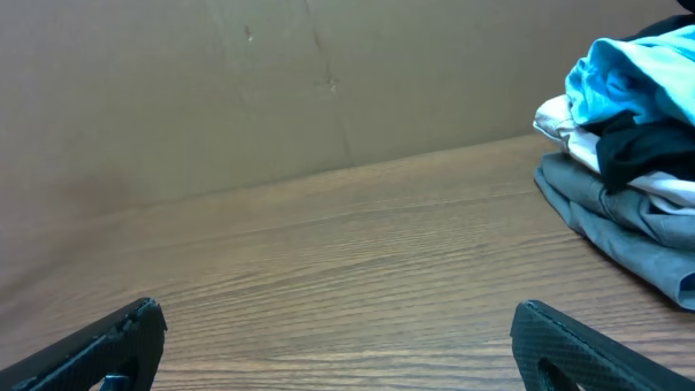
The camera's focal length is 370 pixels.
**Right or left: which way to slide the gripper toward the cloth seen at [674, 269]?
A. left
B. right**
B

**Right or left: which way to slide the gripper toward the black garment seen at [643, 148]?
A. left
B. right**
B

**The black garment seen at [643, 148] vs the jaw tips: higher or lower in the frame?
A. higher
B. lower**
A

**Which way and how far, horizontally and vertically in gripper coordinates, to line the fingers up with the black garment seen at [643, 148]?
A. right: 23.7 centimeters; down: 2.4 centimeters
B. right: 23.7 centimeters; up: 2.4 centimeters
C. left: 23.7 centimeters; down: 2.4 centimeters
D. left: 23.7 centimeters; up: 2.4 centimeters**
A

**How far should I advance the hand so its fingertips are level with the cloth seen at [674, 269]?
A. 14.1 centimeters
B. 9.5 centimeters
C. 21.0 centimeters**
A

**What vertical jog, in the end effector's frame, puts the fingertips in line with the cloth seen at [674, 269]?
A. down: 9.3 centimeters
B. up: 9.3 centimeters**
A

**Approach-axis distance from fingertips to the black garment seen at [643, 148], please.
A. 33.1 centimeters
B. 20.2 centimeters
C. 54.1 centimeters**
B

